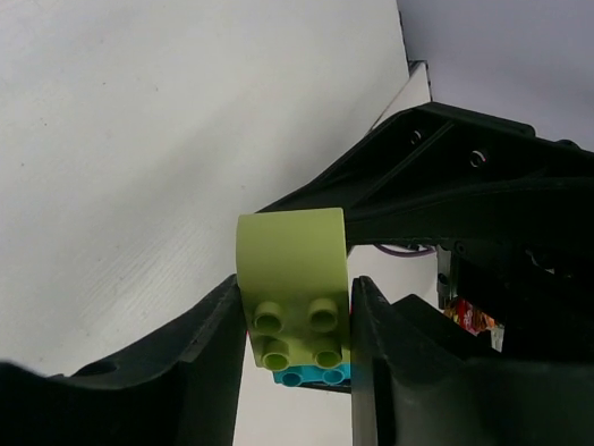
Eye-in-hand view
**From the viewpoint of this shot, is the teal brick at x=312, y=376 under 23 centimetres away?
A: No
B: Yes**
B

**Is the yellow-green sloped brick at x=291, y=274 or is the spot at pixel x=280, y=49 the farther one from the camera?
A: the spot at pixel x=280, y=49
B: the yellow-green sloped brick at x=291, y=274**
A

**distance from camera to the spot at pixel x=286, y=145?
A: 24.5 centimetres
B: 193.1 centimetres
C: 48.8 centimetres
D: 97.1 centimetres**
C

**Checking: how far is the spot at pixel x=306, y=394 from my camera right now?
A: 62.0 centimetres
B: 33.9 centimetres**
A

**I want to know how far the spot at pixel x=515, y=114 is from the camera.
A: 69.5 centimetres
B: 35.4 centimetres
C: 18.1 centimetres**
A

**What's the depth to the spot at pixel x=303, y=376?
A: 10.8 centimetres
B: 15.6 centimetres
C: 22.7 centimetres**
B

